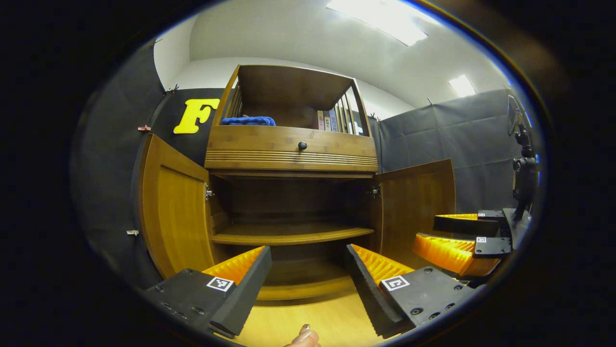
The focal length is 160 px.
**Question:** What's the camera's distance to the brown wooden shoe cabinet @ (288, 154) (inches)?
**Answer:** 17.5 in.

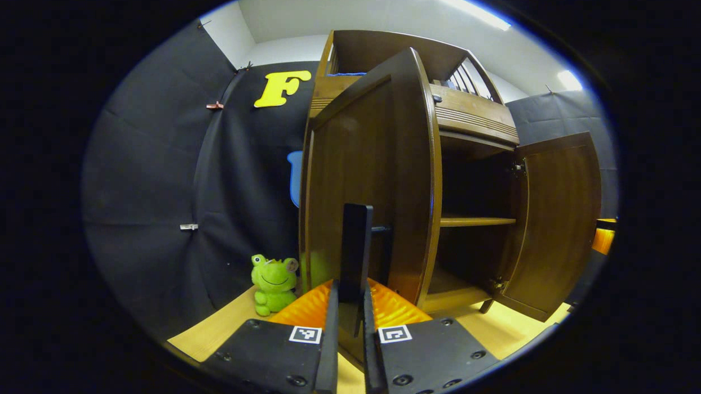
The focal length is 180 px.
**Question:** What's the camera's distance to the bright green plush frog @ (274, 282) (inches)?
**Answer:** 16.9 in.

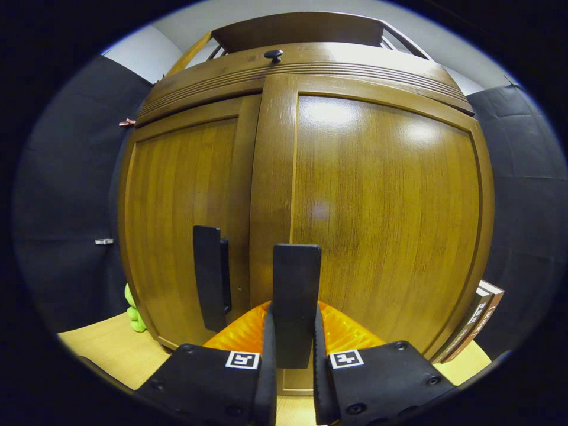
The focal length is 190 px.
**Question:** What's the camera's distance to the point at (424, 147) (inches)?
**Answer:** 5.6 in.

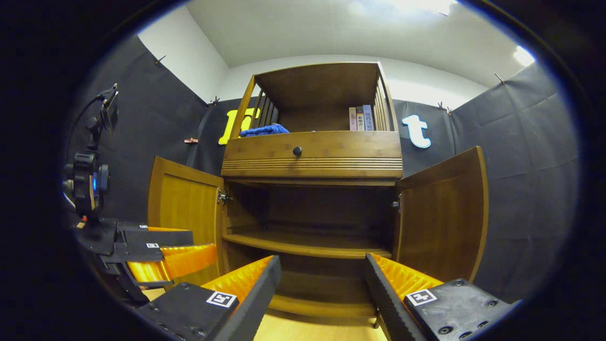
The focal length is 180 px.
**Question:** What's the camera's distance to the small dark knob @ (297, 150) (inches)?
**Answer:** 18.7 in.

